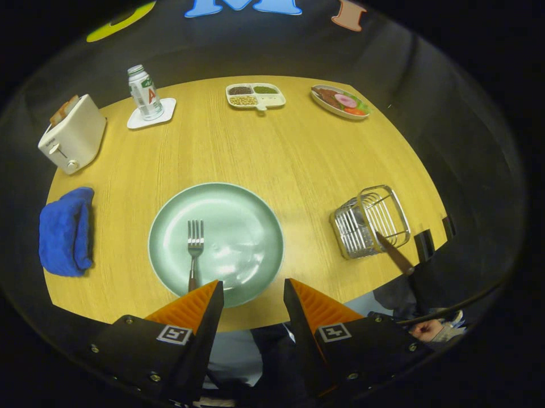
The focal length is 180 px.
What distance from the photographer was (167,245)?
23.6 cm

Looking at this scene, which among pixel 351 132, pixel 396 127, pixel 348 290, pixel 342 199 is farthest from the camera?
pixel 396 127

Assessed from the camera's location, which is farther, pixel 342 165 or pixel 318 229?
pixel 342 165

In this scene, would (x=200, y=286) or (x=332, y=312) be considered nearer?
(x=332, y=312)

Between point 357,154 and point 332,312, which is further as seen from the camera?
point 357,154

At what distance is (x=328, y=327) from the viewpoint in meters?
0.067

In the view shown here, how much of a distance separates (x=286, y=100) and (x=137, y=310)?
2.207ft

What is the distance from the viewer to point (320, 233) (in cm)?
29.3

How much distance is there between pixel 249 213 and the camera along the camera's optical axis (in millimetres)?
277

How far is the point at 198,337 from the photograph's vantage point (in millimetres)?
62

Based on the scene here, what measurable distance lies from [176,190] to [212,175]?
0.071 m

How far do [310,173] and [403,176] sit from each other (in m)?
0.290

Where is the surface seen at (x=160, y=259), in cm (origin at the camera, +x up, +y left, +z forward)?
(-9.4, 16.2, 22.0)

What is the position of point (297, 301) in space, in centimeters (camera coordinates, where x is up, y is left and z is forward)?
(-7.6, -1.9, 10.8)

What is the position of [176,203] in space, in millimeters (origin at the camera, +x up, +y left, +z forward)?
(1, 147, 253)

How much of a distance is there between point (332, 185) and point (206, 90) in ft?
1.599

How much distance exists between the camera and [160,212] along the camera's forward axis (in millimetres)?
236

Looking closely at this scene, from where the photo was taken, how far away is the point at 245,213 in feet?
0.908

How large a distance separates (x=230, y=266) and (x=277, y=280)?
74 mm

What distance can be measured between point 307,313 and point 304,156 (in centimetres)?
33.5

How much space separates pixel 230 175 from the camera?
0.315 m

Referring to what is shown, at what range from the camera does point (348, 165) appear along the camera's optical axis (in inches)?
14.67

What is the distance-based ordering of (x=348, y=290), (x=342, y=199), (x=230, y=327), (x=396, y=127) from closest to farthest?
(x=230, y=327) → (x=348, y=290) → (x=342, y=199) → (x=396, y=127)
